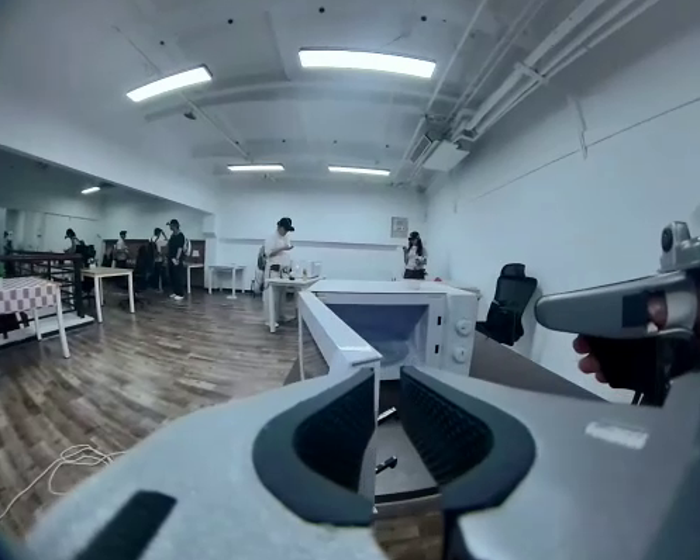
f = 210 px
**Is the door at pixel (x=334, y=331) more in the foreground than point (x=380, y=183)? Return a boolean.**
true

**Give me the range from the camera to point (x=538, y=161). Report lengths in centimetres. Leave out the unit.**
151.4

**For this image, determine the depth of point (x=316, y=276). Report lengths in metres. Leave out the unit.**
3.154

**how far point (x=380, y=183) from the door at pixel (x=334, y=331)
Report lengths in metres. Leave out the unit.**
5.536

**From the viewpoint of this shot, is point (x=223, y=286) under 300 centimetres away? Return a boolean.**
false

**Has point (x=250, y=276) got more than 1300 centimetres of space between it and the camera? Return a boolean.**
false

